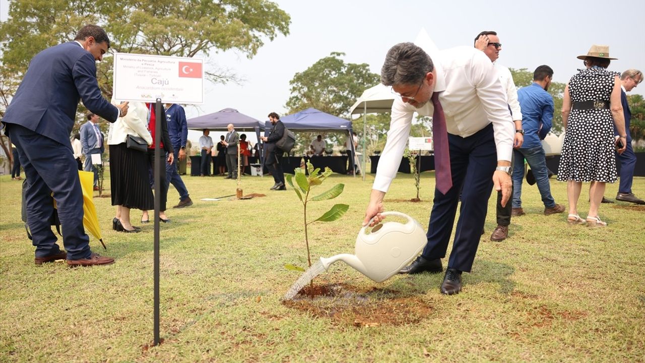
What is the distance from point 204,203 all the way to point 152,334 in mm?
5907

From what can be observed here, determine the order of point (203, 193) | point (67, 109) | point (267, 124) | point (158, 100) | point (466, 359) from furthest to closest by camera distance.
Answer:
point (267, 124) → point (203, 193) → point (67, 109) → point (158, 100) → point (466, 359)

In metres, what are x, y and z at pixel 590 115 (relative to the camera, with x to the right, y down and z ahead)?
(2.98, -0.73, 5.07)

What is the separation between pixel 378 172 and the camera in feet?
8.90

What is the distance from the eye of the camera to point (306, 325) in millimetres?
2299

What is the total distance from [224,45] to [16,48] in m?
8.59

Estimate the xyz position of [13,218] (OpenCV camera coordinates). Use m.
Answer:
(-4.33, 0.51, 6.38)

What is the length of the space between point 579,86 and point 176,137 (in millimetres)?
5587

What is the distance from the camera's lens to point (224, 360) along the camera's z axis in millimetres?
1977

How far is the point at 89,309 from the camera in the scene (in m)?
2.61

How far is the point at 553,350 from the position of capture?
2037 millimetres

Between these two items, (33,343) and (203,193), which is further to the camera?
(203,193)

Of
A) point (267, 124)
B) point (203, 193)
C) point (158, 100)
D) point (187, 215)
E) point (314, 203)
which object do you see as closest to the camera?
point (158, 100)

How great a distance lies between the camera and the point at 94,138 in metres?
9.37

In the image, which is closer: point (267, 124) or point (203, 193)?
point (203, 193)

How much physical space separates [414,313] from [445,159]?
34.7 inches

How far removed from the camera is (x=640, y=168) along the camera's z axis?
14.4 metres

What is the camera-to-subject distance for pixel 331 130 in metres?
16.8

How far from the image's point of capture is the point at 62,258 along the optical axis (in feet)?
12.4

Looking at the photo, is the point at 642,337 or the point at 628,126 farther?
the point at 628,126

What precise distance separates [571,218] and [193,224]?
449 centimetres

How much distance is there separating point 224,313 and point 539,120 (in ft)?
16.2

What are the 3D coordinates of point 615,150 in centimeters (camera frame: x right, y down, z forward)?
(325, -34, 505)
